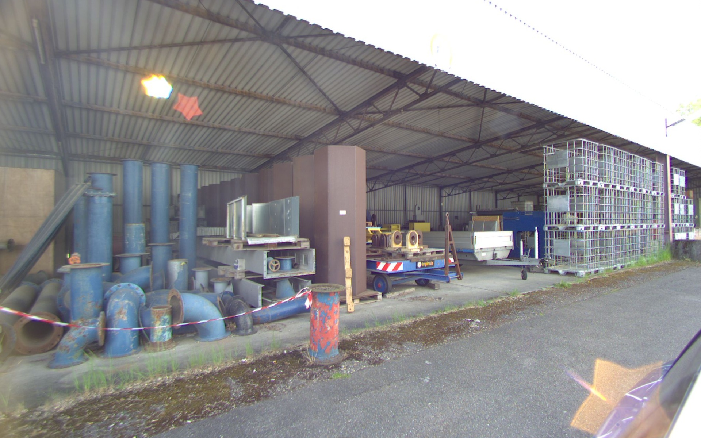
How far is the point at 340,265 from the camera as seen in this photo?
622 centimetres

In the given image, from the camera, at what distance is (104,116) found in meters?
11.3

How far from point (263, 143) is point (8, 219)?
8471 mm

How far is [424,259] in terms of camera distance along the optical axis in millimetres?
7210

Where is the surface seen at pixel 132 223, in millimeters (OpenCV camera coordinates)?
(-3599, 137, 6118)

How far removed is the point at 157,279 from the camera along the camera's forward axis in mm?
5841

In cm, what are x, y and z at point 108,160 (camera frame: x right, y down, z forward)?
(-1006, -221, 1534)

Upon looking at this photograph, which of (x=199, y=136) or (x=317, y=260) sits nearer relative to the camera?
(x=317, y=260)

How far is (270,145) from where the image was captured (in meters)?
15.4

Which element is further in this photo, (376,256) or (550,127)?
(550,127)

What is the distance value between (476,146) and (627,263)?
768 cm

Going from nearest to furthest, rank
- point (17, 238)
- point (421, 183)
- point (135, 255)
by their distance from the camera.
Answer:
point (135, 255)
point (17, 238)
point (421, 183)

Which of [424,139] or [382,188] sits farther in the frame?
[382,188]

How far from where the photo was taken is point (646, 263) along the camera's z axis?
1146 centimetres

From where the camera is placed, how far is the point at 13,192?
8724 mm

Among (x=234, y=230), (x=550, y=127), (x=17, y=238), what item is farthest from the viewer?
(x=550, y=127)

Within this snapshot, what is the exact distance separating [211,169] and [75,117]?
22.4 ft

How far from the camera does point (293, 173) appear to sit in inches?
286

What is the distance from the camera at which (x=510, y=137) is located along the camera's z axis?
55.1 ft

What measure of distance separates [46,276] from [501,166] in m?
22.0

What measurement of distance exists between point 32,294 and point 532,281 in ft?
31.8

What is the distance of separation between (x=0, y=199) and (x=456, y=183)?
79.6ft

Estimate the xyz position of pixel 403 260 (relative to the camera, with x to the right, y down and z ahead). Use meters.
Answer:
(1.08, 0.83, 6.81)
